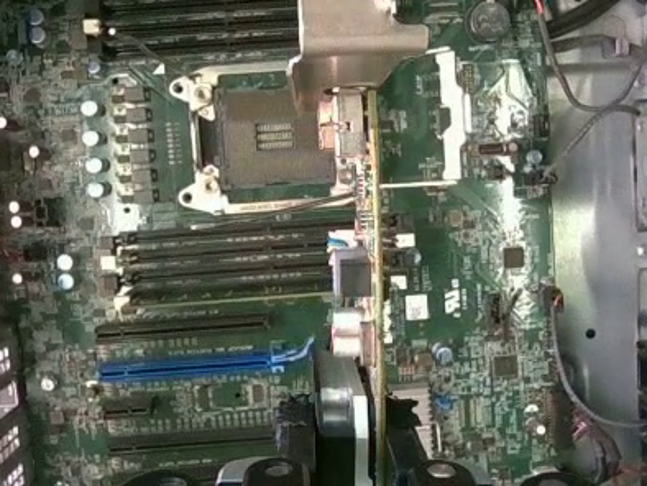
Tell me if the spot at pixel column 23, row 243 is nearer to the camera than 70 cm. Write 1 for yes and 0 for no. 1
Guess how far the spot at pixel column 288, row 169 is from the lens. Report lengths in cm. Around 33.1 cm.
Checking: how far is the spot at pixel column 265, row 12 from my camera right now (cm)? Approximately 32.4 cm.
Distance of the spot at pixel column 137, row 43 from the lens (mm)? It's roughly 321 mm from the lens.
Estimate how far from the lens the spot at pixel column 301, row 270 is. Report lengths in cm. Maybe 33.6 cm.
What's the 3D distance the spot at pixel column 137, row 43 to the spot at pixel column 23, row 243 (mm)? Roughly 118 mm in a straight line.
